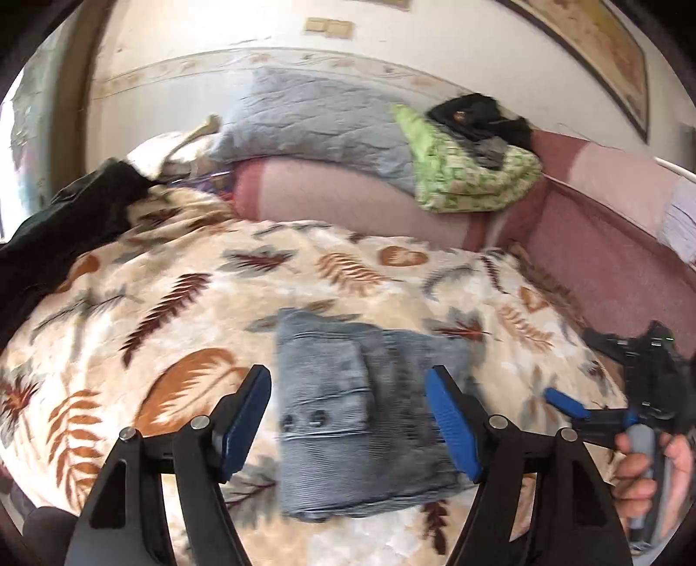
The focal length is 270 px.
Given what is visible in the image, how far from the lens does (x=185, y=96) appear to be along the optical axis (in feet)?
2.192

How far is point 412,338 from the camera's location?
312 mm

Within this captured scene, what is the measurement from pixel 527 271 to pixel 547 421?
575mm

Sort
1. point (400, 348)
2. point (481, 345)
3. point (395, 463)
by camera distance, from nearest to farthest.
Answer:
point (395, 463), point (400, 348), point (481, 345)

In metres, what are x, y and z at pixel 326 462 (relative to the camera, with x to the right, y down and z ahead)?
(-0.014, 0.112, 0.160)

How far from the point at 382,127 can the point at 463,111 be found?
386mm

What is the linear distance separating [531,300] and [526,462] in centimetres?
67.0

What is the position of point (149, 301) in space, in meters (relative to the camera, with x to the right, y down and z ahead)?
(-0.294, 0.002, 0.321)

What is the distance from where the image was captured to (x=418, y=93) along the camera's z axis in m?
0.753

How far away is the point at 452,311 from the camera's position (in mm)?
461

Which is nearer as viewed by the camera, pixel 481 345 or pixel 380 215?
pixel 481 345

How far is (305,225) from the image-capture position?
26.32 inches

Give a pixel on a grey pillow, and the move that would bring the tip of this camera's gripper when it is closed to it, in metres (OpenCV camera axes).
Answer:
(313,126), offset (-0.087, -0.493, 0.469)

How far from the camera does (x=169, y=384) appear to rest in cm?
22.9

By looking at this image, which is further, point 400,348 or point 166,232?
point 166,232

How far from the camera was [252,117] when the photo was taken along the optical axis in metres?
0.570

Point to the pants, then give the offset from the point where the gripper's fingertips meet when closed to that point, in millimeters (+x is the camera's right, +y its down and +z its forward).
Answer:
(370, 418), offset (18, 57, 62)

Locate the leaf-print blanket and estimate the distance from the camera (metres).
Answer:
(174, 305), 0.333 metres

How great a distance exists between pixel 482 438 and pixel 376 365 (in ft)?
0.603

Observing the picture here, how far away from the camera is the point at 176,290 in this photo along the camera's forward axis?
14.13 inches
